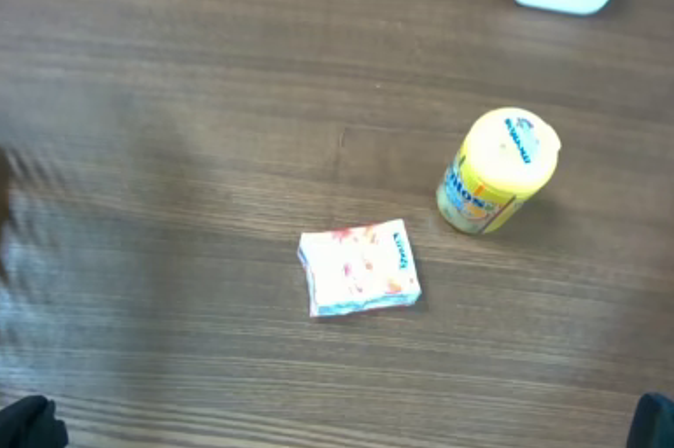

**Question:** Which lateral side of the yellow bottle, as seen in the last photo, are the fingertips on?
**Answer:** left

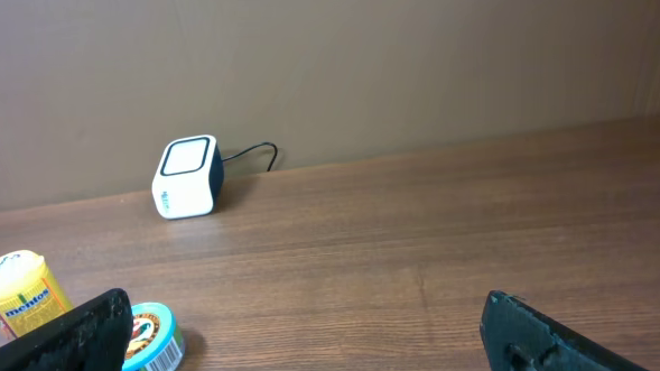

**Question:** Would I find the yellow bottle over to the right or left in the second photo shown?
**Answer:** left

